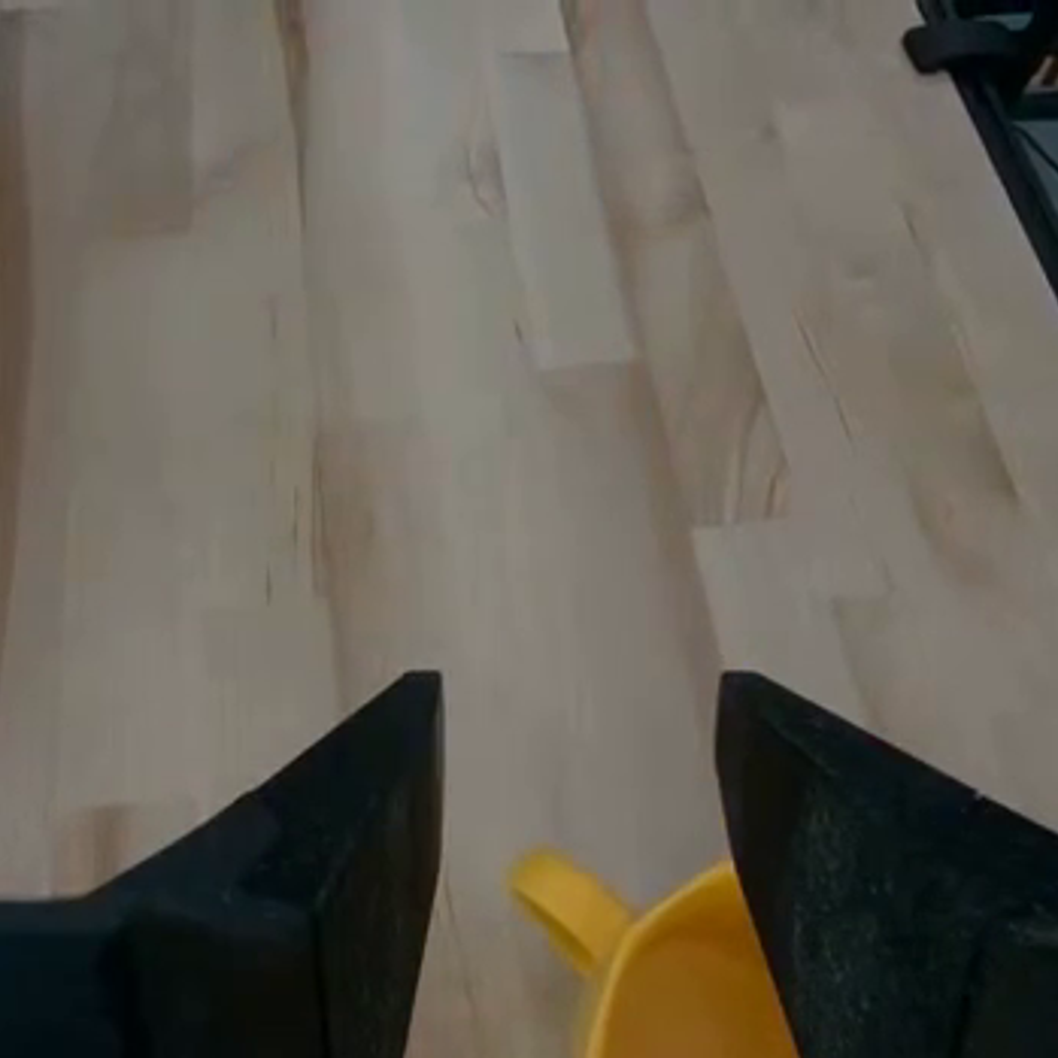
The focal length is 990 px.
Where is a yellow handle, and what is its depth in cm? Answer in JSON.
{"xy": [583, 920], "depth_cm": 23.8}
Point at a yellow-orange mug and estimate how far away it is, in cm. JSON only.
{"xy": [686, 1032], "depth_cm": 29.4}
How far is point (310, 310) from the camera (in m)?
0.412
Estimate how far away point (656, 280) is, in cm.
43.2
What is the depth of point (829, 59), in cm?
50.2
